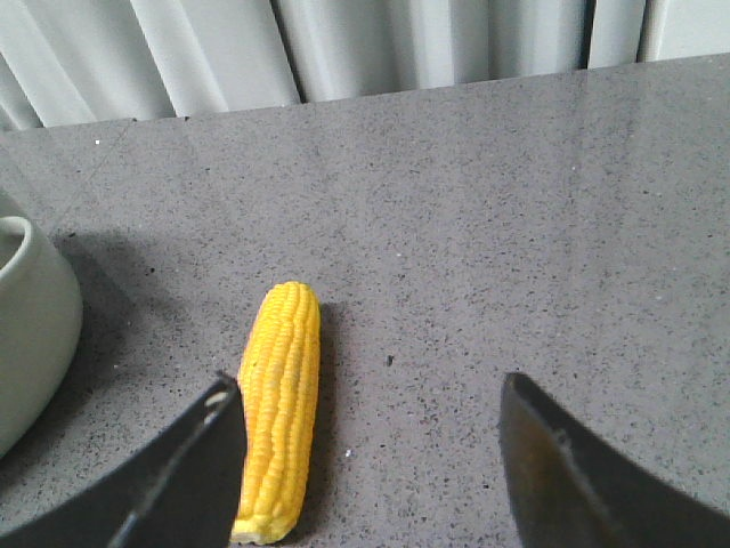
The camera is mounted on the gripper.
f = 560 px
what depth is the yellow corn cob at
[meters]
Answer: Around 0.312 m
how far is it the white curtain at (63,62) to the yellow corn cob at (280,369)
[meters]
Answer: Around 0.507 m
